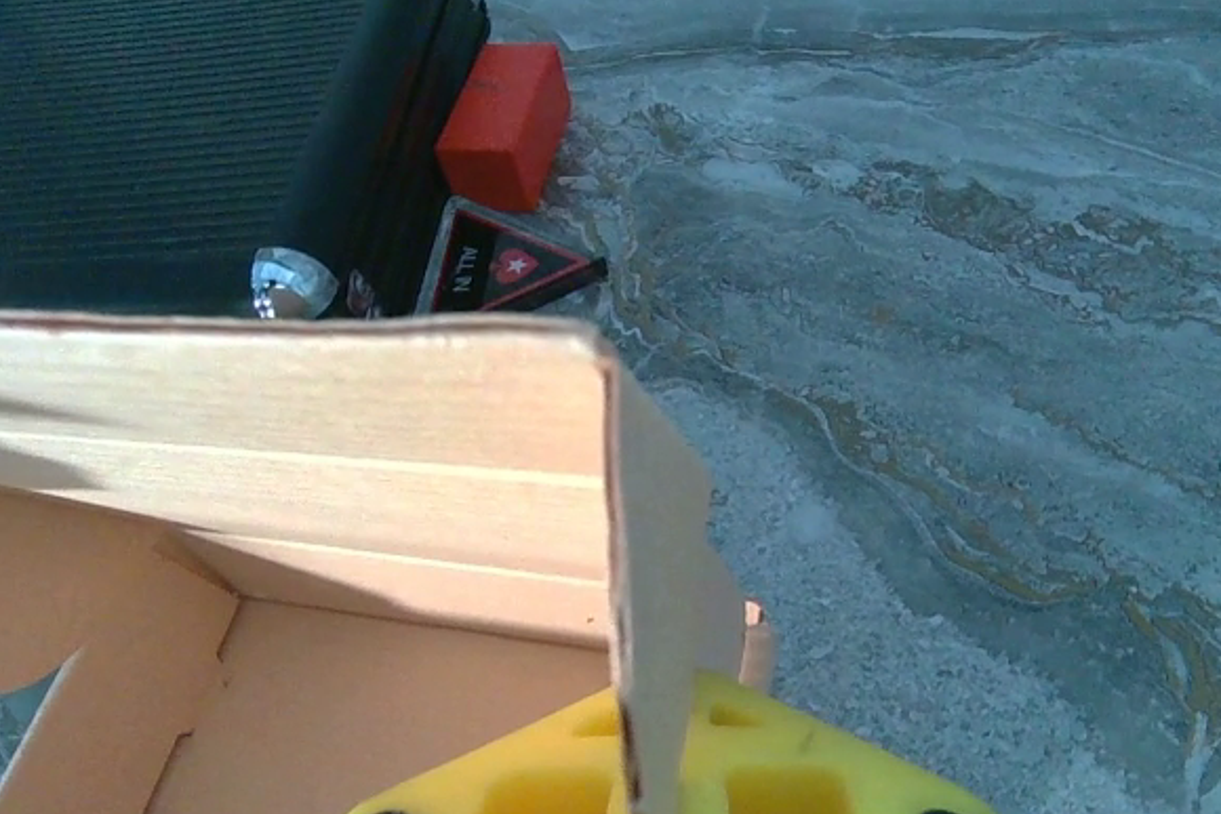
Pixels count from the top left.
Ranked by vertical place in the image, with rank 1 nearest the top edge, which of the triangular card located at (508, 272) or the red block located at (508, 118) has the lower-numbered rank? the red block
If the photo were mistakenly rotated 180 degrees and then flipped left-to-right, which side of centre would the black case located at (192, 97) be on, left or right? left
